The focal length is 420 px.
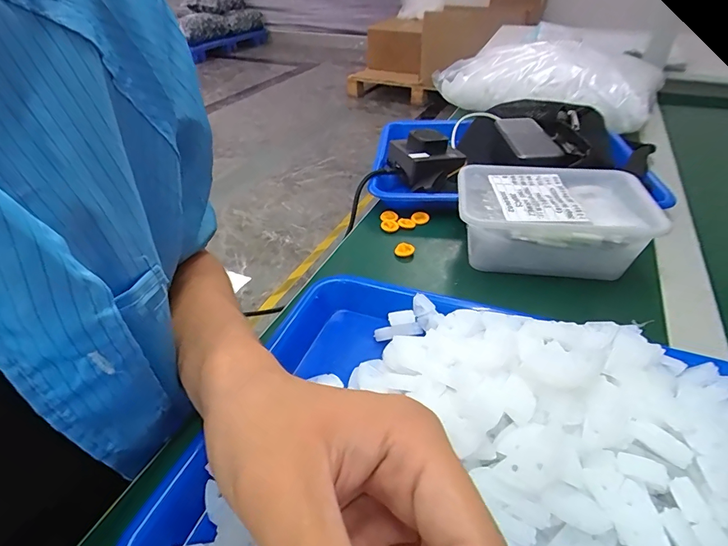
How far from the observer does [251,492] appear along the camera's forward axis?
4.68 inches

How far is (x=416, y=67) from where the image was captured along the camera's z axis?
2542mm

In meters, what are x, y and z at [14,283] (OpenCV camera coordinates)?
(-0.111, 0.003, 0.132)

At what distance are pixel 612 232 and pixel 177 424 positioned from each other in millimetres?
360

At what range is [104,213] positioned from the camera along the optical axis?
184mm

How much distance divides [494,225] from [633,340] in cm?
14.1

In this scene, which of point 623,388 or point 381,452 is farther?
point 623,388

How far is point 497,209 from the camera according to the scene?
1.246 feet

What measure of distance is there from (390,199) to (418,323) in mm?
192

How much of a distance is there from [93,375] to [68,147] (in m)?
0.096

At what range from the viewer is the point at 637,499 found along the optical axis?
0.190 m

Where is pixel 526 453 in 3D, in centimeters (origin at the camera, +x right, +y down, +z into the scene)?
(8.0, 8.9, 20.4)

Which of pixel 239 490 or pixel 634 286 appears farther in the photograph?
pixel 634 286

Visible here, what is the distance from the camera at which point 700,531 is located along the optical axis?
182 mm

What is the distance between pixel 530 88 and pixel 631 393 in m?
0.595

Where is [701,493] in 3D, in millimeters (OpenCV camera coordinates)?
(156, 101, 191)

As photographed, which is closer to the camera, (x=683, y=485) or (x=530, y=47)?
(x=683, y=485)

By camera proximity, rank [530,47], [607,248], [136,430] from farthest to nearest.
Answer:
1. [530,47]
2. [607,248]
3. [136,430]

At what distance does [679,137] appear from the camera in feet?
2.910

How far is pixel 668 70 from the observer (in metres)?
0.765

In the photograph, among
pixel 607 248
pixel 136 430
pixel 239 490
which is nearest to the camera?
pixel 239 490

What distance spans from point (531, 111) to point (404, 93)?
2.276 m

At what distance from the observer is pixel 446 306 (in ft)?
1.051
